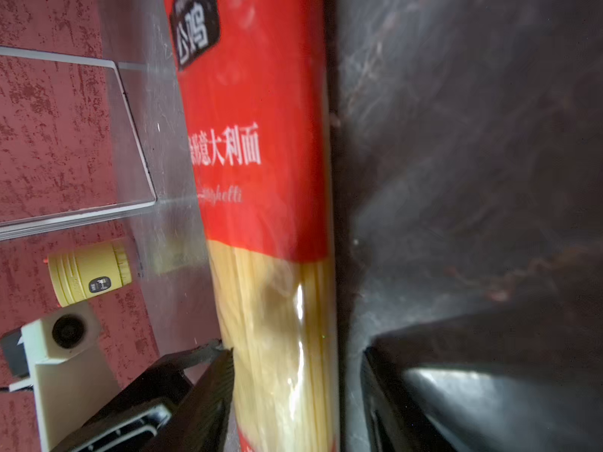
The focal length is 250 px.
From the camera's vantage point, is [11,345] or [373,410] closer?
[373,410]

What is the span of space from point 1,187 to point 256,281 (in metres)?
0.854

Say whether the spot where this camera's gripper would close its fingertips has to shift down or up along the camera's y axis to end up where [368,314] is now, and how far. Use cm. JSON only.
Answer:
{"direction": "up", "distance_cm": 1.8}

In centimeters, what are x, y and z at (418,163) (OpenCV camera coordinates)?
(3.1, -1.6, 6.9)

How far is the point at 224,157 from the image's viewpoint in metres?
0.089

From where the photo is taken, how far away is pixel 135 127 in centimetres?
33.5

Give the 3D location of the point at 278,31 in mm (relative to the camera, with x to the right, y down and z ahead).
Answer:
(-6, -50, 68)

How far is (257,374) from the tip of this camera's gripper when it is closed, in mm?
21

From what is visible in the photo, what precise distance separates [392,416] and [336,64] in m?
0.096

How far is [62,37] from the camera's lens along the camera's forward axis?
0.397m

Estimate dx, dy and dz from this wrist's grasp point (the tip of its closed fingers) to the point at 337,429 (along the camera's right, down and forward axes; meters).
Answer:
(0.019, 0.032, 0.014)

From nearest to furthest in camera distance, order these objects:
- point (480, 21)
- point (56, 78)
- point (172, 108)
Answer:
point (480, 21) < point (172, 108) < point (56, 78)

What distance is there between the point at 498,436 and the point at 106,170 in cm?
87.7

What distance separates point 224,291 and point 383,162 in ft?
0.265

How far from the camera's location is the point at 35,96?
450 mm

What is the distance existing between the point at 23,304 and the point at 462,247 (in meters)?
0.991

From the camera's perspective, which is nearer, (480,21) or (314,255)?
(480,21)

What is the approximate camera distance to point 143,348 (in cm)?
74.4

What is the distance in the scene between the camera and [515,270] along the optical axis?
0.059 metres

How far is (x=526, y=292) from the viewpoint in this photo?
5.8 cm

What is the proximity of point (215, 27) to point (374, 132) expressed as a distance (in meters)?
0.058

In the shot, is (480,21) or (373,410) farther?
(373,410)

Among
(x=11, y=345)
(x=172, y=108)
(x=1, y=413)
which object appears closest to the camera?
(x=11, y=345)

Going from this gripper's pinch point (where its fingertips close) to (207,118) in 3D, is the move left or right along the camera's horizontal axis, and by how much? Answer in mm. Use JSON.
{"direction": "left", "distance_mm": 30}

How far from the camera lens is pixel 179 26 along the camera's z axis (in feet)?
0.295

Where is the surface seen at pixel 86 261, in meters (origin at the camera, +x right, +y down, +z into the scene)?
(-0.462, 0.072, 0.533)

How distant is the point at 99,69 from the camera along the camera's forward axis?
46.5 cm
